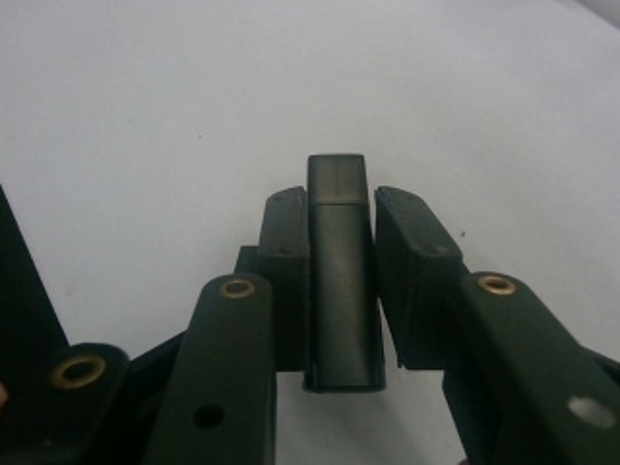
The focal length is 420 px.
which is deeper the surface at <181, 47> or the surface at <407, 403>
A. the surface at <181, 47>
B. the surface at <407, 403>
A. the surface at <181, 47>
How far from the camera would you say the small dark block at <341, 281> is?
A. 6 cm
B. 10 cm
B. 10 cm
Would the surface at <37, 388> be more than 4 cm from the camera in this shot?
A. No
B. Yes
B. Yes
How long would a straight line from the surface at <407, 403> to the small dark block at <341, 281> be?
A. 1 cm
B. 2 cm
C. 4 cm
C. 4 cm
